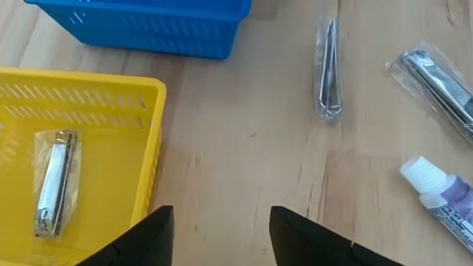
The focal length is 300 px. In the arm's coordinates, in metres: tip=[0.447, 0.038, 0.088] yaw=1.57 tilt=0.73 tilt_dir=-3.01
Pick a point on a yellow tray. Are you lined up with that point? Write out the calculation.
Yellow tray: at (134, 93)
Spot straight below the gripper: (229, 250)
Error right in the image ≈ -0.052 m
Error up in the image ≈ 0.085 m
Image right, in the arm's axes = (cos(yaw), sin(yaw)) = (cos(1.57), sin(1.57)) = (0.001, 1.000)
Image up, in the arm's axes = (-sin(yaw), cos(yaw)) = (-1.000, 0.001)
Move = error right × image right + error up × image up = -0.052 × (0.001, 1.000) + 0.085 × (-1.000, 0.001) = (-0.085, -0.052) m
Goal = tip + move = (0.447, 0.038) + (-0.085, -0.052) = (0.362, -0.014) m
Distance to move = √((-0.085)² + (-0.052)²) = 0.100 m
Lined up (within 0.02 m)? 0.100 ≥ 0.02, so no
